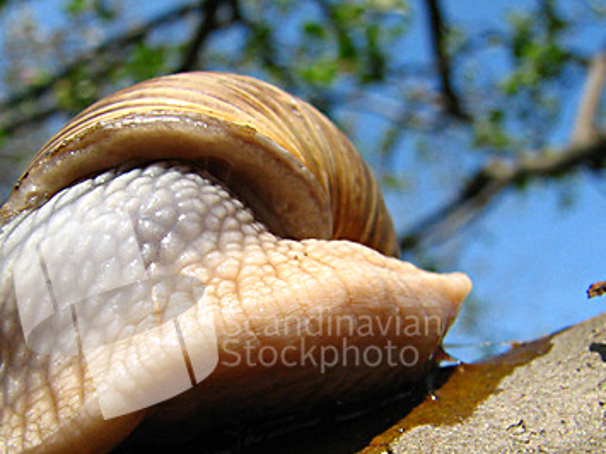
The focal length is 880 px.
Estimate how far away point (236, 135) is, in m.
0.083
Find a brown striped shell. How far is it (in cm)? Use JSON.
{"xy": [224, 147], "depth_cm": 8.4}
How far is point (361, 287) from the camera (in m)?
0.076
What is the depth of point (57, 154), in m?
0.083
